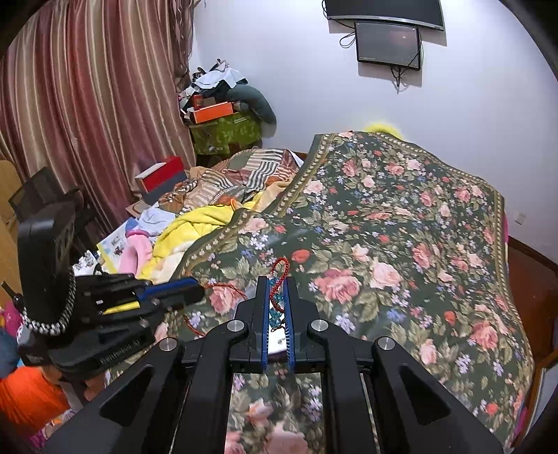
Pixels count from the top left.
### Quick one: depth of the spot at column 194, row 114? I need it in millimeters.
1301 mm.

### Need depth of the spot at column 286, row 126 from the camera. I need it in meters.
1.611 m.

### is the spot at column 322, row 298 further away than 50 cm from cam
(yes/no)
No.

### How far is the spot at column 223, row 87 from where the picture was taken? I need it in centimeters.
127.6 cm.

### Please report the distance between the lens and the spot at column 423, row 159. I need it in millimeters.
575 mm.

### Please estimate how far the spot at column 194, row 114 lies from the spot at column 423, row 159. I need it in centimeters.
141.9 cm.

